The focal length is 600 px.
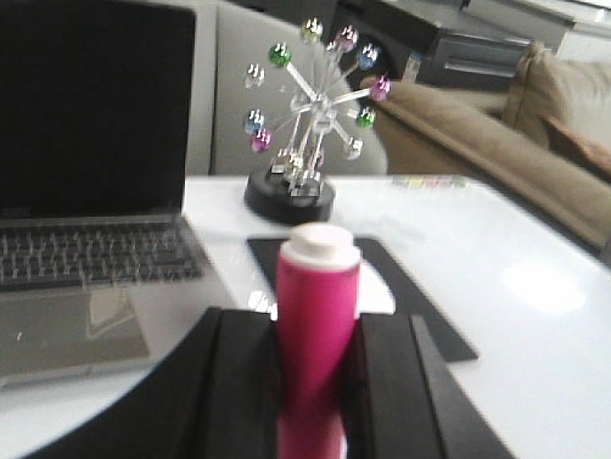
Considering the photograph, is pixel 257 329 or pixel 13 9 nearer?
pixel 257 329

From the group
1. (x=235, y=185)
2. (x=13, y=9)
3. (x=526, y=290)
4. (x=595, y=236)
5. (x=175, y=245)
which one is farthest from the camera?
(x=595, y=236)

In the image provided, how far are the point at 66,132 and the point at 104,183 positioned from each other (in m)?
0.06

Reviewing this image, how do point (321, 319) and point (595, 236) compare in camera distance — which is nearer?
point (321, 319)

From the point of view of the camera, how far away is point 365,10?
2087 mm

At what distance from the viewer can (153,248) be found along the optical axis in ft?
1.80

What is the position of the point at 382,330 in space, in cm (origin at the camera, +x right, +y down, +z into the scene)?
(1.4, 1.8, 10.5)

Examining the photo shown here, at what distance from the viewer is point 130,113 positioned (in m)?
0.56

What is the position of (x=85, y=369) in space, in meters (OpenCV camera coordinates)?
(-0.148, 0.095, 0.410)

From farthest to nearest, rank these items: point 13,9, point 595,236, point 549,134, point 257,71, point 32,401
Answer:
point 549,134 → point 595,236 → point 257,71 → point 13,9 → point 32,401

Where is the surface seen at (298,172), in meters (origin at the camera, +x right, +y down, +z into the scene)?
(-0.008, -0.065, 0.676)

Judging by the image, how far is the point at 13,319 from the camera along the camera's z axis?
0.43 meters

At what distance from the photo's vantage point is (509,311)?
2.048 ft

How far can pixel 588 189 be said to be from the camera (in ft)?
4.06

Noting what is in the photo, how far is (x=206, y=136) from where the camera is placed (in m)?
0.89

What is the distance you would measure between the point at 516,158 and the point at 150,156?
998mm

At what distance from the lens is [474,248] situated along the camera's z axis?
0.73 m

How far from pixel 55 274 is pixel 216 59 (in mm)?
513

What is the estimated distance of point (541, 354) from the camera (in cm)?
56.7

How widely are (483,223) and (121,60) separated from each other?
1.666ft

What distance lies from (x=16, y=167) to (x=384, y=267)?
0.37 meters

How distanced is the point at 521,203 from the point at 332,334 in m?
1.29

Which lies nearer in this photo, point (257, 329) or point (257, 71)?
point (257, 329)
